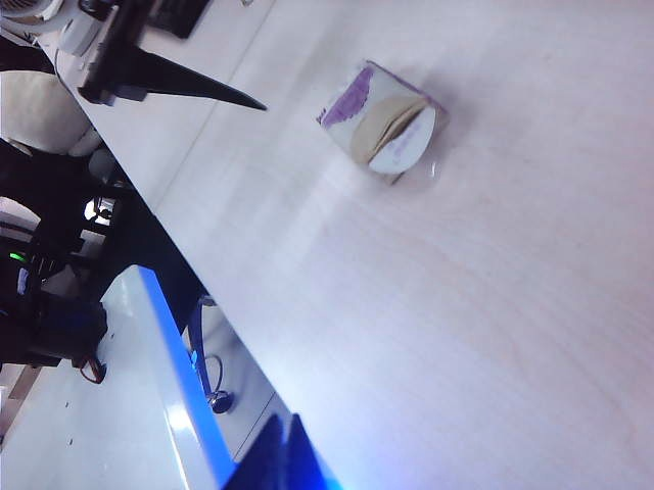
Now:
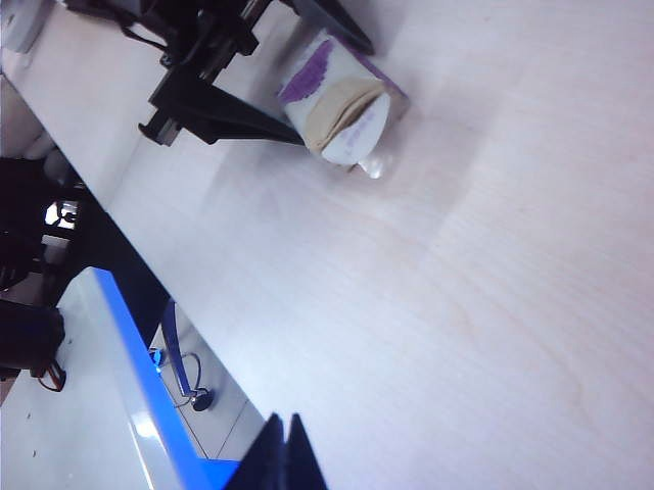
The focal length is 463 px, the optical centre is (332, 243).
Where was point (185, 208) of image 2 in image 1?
[231, 215]
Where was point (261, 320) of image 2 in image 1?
[302, 331]
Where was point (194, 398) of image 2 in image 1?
[214, 400]
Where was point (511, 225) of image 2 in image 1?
[566, 258]
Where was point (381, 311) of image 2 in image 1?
[426, 333]
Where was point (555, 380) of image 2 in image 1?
[605, 418]
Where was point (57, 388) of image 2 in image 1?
[97, 380]
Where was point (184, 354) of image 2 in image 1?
[207, 356]
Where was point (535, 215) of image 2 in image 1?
[593, 250]
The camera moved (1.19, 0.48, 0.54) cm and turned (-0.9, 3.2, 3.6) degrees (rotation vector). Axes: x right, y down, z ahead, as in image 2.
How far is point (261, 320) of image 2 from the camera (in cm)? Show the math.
In image 1: (302, 331)
Lens distortion: small
Without the rotation = (302, 331) rotated by (0.9, -3.2, -3.6) degrees = (281, 326)
Shift in x = 281 - 261 = 20 px
Pixels from centre = 281 - 332 = -51 px
Depth = (focal length * move right - pixels from centre * move ahead) / shift = (463 * 1.19 - (-51) * 0.54) / 20 = (550.97 - (-27.54)) / 20 = 578.51 / 20 = 28.9 cm
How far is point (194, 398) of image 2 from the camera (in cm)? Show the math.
In image 1: (214, 400)
Lens distortion: small
Without the rotation = (214, 400) rotated by (0.9, -3.2, -3.6) degrees = (197, 402)
Shift in y = 402 - 398 = 4 px, too small to triangulate
Estimated depth ≈ 150.8 cm
